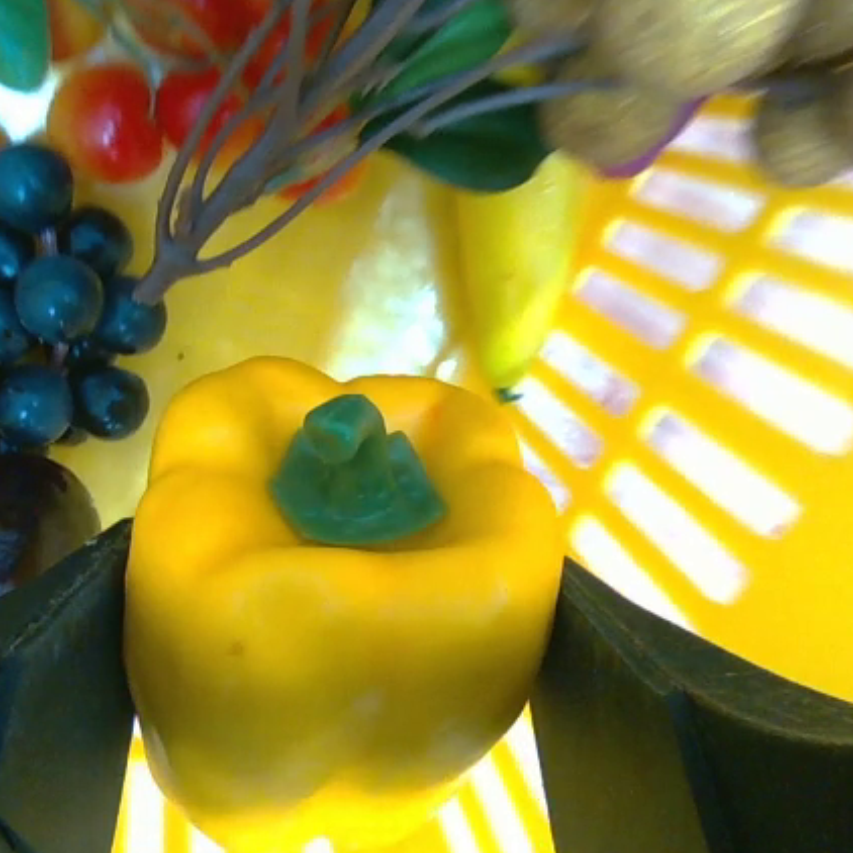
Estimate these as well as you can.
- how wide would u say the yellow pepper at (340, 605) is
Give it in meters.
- ~0.059 meters.
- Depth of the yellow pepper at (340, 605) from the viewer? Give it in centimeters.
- ~9.7 centimeters.
